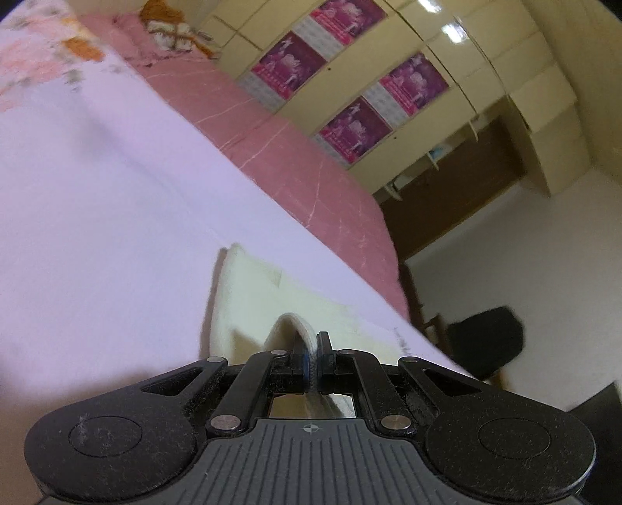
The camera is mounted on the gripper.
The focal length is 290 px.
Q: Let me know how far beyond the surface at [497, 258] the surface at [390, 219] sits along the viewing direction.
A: Just about 0.6m.
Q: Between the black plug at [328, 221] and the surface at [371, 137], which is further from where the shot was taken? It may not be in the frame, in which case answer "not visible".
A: not visible
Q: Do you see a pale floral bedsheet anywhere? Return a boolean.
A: true
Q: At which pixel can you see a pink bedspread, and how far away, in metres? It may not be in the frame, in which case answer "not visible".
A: [280, 148], 1.2m
